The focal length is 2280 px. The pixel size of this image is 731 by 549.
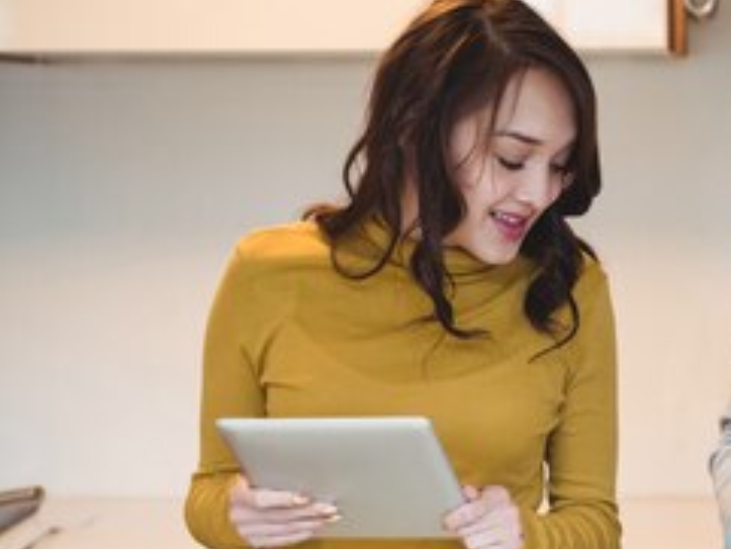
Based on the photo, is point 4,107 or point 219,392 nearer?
point 219,392

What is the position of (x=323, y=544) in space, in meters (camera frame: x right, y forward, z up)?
(-0.04, 2.32, -0.27)

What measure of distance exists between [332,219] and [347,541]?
0.33m

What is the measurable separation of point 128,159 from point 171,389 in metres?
0.38

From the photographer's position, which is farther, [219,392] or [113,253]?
[113,253]

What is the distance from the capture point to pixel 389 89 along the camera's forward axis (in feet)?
7.64

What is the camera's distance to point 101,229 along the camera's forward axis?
12.2ft

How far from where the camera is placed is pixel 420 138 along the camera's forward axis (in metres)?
2.30

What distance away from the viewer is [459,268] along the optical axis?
236 centimetres

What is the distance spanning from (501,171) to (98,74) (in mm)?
1553

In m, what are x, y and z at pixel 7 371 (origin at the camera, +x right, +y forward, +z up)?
(-0.58, 3.75, -0.16)

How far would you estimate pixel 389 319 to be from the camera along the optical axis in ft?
7.69

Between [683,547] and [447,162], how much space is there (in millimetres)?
1069

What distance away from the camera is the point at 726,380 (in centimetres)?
360

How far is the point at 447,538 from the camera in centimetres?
228

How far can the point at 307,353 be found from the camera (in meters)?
2.33

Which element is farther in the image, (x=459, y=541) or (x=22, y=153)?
(x=22, y=153)

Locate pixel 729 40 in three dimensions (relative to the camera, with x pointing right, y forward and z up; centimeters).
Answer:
(57, 358, 37)

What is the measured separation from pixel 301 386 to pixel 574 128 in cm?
38

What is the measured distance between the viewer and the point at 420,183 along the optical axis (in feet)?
7.55

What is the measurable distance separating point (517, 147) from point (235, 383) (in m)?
0.38
